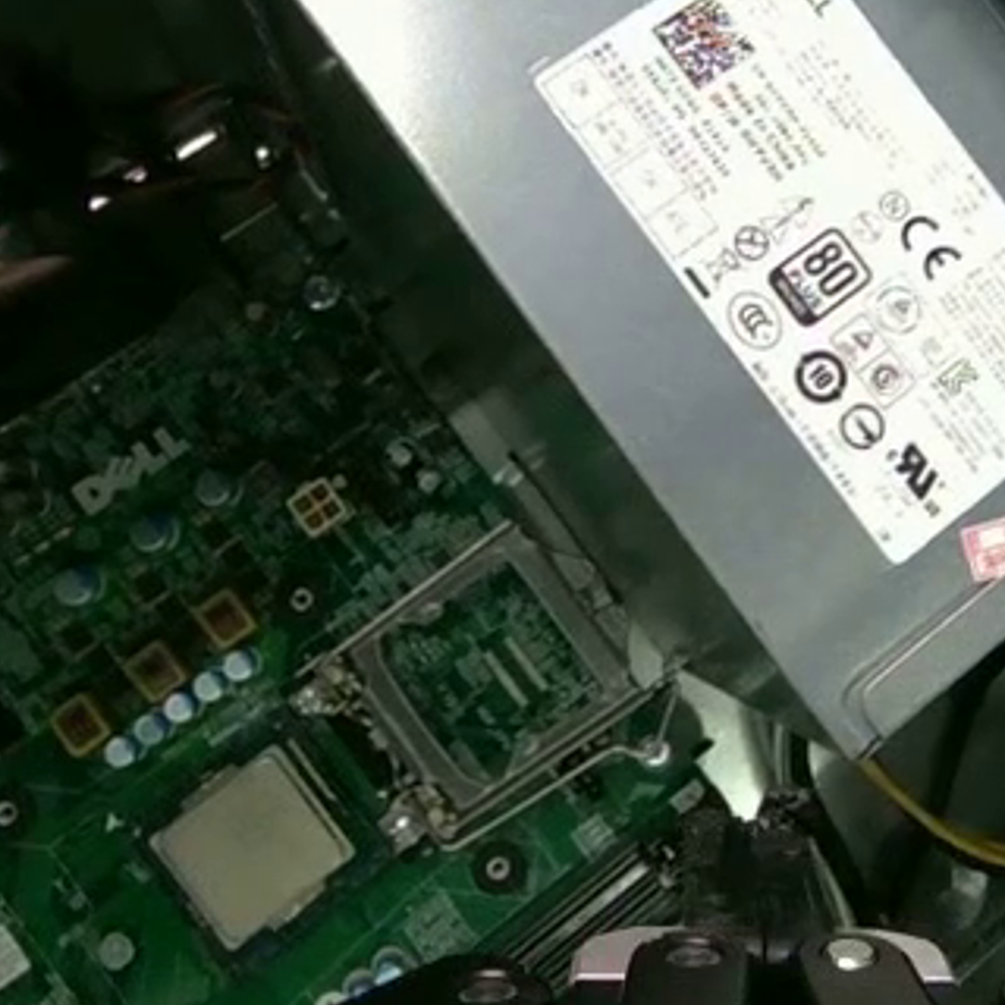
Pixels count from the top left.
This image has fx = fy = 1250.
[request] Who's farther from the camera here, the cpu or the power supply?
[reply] The cpu is farther.
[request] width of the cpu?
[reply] Maybe 3.3 centimetres.
